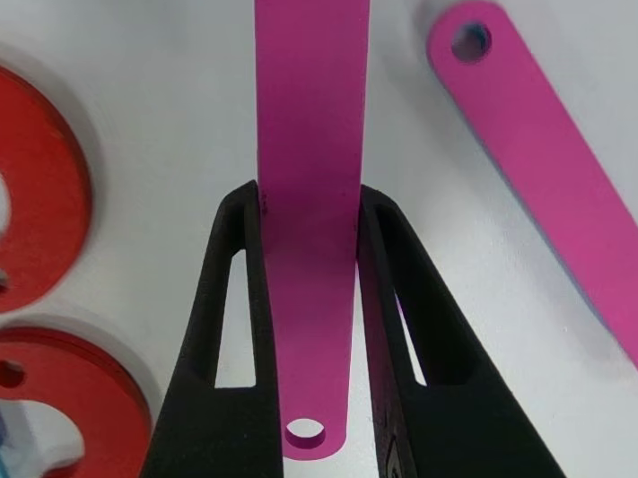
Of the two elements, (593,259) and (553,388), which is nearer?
(593,259)

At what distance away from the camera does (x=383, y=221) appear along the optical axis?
0.118 meters

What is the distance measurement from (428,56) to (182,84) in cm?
6.1

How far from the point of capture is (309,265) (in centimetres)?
12.2

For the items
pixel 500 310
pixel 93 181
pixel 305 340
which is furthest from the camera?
pixel 500 310

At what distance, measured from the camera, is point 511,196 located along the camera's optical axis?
161mm

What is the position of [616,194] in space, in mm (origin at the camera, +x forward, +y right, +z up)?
(154, 75, 12)

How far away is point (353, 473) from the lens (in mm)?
190

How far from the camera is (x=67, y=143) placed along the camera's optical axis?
5.47 inches

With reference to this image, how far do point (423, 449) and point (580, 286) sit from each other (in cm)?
11.4

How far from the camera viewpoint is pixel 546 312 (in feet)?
0.573

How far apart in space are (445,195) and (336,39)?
2.74 inches

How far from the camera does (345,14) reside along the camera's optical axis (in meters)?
0.100

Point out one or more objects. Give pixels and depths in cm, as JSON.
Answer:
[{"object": "strip", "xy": [313, 90], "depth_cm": 10.5}, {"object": "arcs", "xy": [46, 175], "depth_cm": 14.0}]

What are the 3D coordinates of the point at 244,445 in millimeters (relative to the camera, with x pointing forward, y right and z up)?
(71, -9, -25)

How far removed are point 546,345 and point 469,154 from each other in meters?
0.065

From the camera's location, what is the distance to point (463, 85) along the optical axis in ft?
0.465

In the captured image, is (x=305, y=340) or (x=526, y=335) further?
(x=526, y=335)
